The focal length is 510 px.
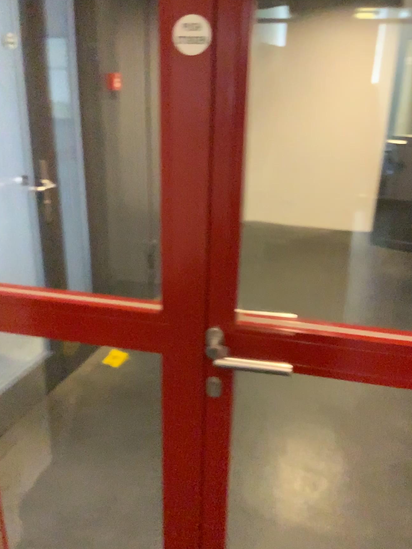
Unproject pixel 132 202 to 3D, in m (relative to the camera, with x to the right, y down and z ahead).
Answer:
(-0.42, -0.41, 2.92)

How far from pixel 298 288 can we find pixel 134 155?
1741mm

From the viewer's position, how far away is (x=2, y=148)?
1665mm

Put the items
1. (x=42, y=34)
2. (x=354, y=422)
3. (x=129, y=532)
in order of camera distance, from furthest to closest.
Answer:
(x=354, y=422) > (x=42, y=34) > (x=129, y=532)

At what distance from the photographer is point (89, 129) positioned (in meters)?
2.79

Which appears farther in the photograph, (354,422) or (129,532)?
(354,422)

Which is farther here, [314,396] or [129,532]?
[314,396]

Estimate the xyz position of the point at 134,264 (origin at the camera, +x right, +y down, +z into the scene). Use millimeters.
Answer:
(-424, -60, 3036)

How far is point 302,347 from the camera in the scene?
0.98m

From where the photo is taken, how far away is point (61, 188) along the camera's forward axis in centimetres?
254

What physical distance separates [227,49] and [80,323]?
0.60m

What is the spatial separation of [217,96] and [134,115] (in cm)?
209

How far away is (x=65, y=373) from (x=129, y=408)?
1.47 feet

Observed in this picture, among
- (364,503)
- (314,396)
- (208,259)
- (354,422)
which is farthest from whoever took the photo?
(314,396)

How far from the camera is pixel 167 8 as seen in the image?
80cm

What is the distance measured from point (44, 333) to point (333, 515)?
55.7 inches

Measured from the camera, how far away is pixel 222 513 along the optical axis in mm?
1179

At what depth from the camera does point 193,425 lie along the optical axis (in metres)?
1.09

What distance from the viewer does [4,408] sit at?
189 centimetres

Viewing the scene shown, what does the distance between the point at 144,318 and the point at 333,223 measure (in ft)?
3.91

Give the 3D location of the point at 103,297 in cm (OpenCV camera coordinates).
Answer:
(-21, 5, 106)

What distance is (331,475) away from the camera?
214 cm

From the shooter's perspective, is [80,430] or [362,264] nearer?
[80,430]
